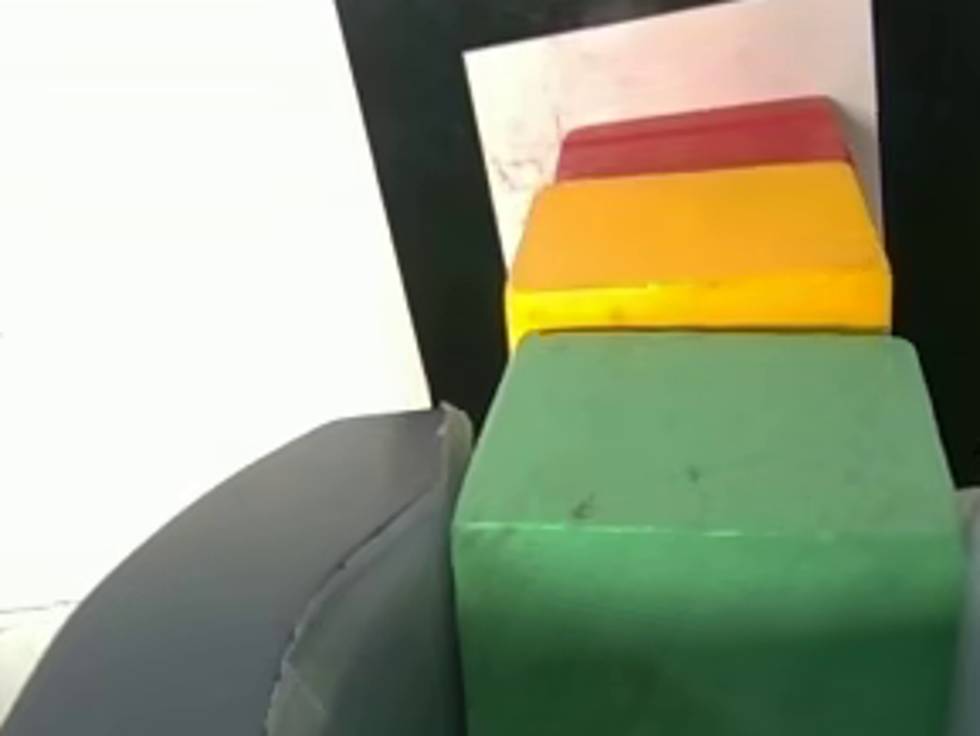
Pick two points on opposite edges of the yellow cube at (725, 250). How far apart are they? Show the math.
True span ~ 3.9 cm
Opposite edges: (518, 256), (880, 246)
Span in pixels = sqrt((880 - 518)**2 + (256 - 246)**2) = 362 px
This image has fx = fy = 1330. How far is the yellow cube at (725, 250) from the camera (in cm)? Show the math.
Depth = focal length * true span / span in pixels = 1330 * 3.9 / 362 = 14.3 cm
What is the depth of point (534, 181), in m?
0.216
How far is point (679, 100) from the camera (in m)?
0.206
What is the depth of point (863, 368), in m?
0.124
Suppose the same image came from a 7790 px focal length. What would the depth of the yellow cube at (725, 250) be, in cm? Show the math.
Depth = focal length * true span / span in pixels = 7790 * 3.9 / 362 = 83.9 cm
